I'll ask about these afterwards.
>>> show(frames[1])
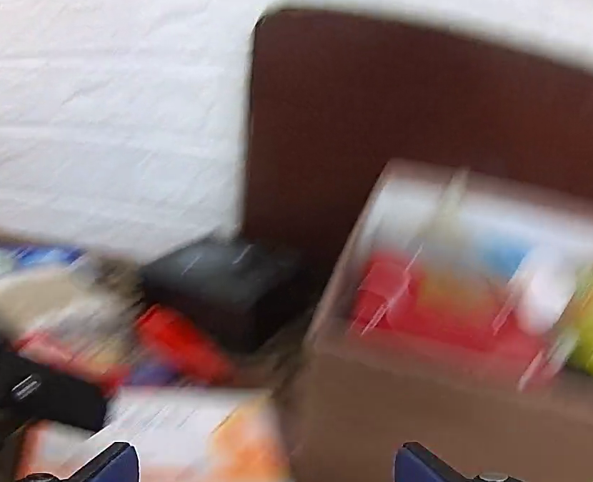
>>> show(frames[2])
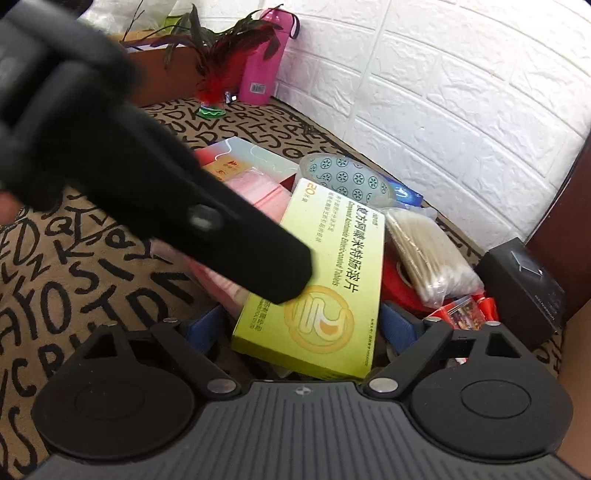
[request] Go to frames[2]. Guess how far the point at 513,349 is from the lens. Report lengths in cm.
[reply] Estimated at 6.3 cm.
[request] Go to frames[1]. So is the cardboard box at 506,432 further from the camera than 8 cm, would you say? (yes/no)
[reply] yes
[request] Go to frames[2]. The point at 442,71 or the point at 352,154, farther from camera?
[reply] The point at 352,154 is farther.
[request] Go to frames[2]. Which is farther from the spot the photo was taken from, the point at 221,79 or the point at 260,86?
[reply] My answer is the point at 260,86.
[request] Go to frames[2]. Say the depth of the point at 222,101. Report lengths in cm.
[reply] Close to 37.6 cm.
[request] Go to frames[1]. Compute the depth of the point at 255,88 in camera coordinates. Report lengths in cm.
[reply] About 43.5 cm from the camera.
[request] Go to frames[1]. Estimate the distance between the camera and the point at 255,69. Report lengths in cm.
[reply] Maybe 42.9 cm.
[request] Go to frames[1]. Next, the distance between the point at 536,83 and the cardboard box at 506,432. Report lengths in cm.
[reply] Best guess: 29.5 cm.
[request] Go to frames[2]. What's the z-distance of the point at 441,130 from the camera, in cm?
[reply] Somewhere near 31.0 cm.
